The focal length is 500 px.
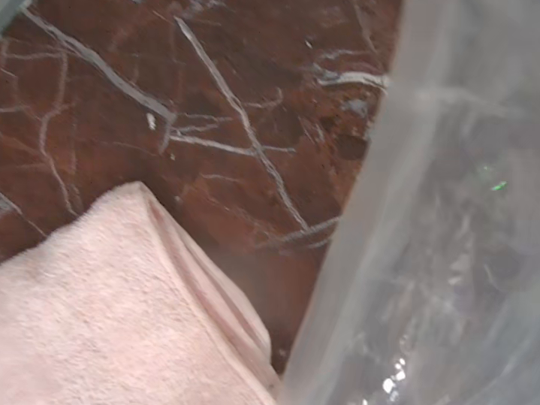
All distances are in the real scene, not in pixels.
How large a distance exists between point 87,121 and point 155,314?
115mm

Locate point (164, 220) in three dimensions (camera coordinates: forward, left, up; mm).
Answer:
(261, 55, -9)

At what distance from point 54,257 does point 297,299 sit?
0.127m

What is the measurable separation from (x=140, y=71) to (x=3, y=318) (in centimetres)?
14.6

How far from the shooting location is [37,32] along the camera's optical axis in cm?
29.2

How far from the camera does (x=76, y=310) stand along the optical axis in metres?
0.235

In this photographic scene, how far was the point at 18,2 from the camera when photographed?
0.294m

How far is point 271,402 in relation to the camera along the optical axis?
22.7cm

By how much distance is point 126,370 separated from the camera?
232mm

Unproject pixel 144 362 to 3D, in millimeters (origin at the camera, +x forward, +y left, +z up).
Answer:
(233, 58, -70)

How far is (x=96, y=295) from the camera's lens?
238 mm

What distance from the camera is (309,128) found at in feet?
0.988

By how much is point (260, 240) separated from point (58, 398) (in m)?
0.124

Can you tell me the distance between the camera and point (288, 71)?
307 millimetres

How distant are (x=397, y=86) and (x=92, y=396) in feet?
0.777

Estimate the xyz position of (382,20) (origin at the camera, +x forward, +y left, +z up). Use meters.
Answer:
(0.323, -0.071, 0.107)

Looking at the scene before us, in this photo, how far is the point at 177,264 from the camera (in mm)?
249
